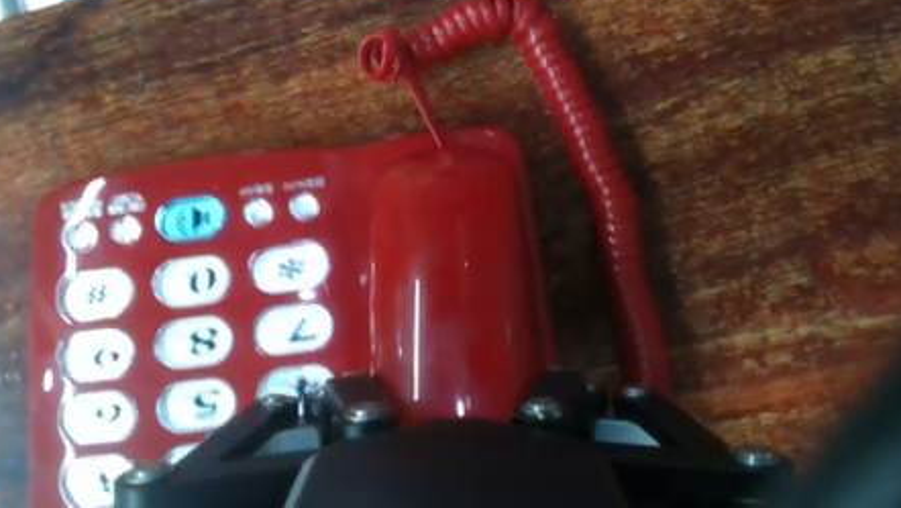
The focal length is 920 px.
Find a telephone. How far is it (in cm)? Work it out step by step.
Pixel: (245, 274)
Edges: (32, 303), (626, 183)
Span in pixels = sqrt((626 - 32)^2 + (303 - 183)^2) = 606 px
Actual span ≈ 19.3 cm
Depth = focal length * actual span / span in pixels = 920 * 19.3 / 606 = 29.3 cm
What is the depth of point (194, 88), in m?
0.319
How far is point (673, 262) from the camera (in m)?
0.313
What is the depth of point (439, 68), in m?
0.317
